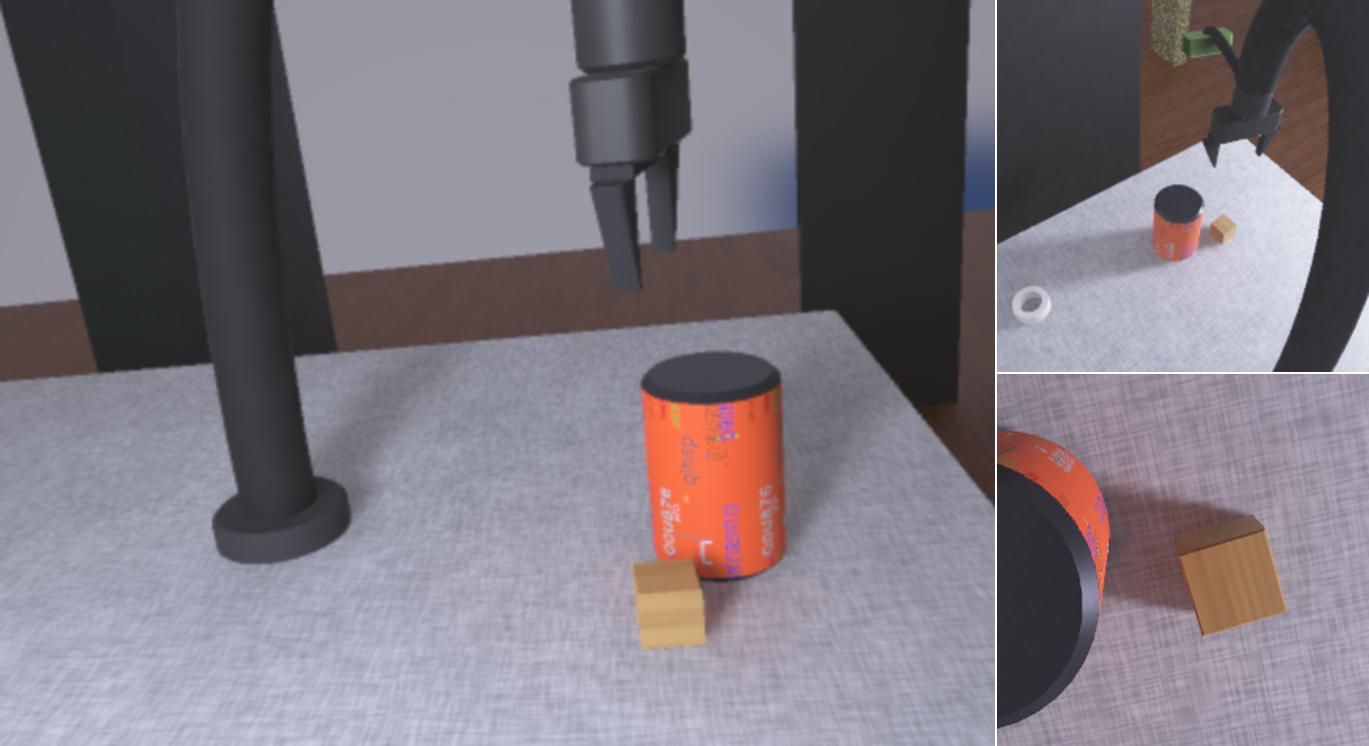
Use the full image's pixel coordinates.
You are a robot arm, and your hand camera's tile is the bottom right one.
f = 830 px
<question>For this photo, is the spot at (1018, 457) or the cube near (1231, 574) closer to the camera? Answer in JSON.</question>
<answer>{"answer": "spot at (1018, 457)"}</answer>
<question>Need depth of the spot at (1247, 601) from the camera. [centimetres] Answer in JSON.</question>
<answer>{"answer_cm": 29.3}</answer>
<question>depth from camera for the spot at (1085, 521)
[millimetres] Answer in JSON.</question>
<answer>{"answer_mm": 227}</answer>
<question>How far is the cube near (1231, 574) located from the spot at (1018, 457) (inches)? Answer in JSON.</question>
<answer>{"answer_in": 3.7}</answer>
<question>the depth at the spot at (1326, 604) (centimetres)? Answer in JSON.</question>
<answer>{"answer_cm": 32.8}</answer>
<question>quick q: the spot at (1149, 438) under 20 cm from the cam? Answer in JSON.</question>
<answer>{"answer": false}</answer>
